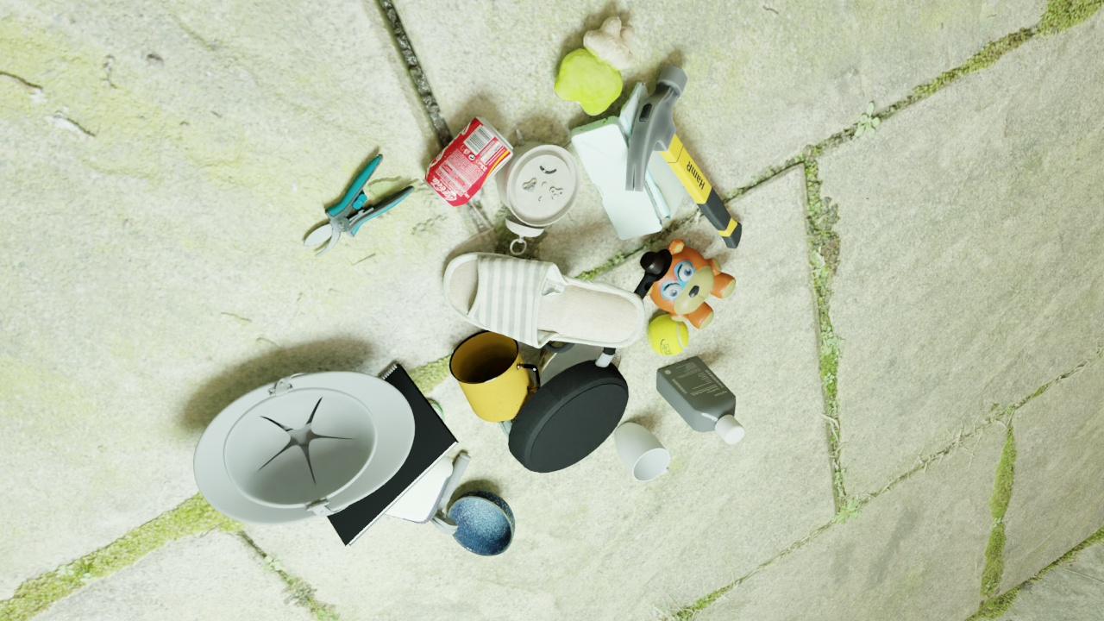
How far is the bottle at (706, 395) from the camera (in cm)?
128.8
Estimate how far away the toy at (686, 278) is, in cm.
119.4
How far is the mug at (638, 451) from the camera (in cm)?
135.6
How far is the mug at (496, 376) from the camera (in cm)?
112.0
